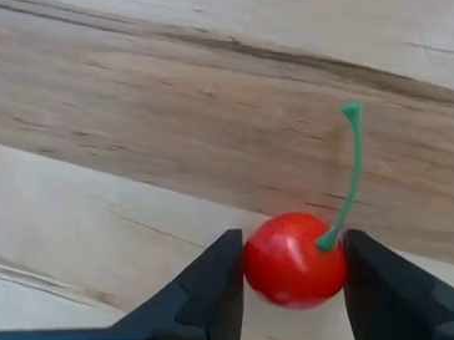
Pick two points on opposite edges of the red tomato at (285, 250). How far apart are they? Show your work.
Real size ≈ 2.3 cm
Edges: (268, 221), (317, 304)
Apparent size = √((317 - 268)² + (304 - 221)²) = 96 px
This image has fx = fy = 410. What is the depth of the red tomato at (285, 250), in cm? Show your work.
Distance from the camera = focal length · real size / apparent size = 410 · 2.3 / 96 = 9.8 cm
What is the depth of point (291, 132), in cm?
9.7
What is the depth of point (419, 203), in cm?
9.9
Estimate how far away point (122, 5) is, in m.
0.092
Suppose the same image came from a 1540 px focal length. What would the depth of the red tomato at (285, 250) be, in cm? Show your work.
Distance from the camera = focal length · real size / apparent size = 1540 · 2.3 / 96 = 36.9 cm
